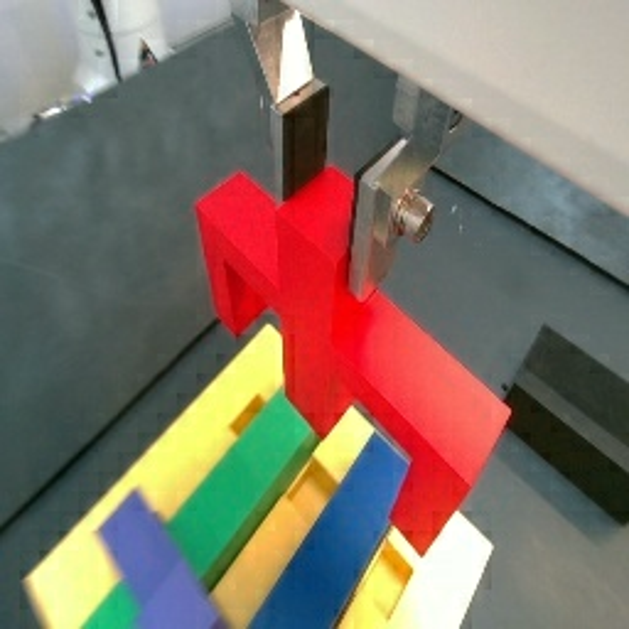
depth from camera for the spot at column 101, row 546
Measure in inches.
About 10.5 inches from the camera.
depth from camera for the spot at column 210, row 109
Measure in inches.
About 17.0 inches from the camera.
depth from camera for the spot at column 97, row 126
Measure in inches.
About 14.5 inches from the camera.
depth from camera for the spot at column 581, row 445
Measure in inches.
About 12.7 inches from the camera.
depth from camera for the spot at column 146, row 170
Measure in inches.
About 15.4 inches from the camera.
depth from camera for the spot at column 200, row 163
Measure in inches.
About 16.7 inches from the camera.
